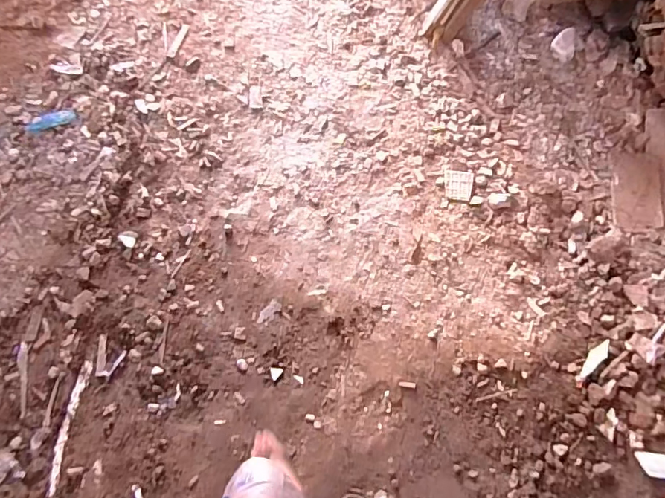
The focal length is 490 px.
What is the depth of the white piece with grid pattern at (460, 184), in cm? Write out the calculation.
Opposite edges: (458, 170), (458, 201)
Physical size ≈ 10.6 cm
Apparent size = 201 - 170 = 31 px
Depth = focal length · physical size / apparent size = 490 · 10.6 / 31 = 167.5 cm
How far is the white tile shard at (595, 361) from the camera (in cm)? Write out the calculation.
Opposite edges: (609, 343), (578, 374)
Physical size ≈ 13.4 cm
Apparent size = √((609 - 578)² + (374 - 343)²) = 44 px
Depth = focal length · physical size / apparent size = 490 · 13.4 / 44 = 149.2 cm
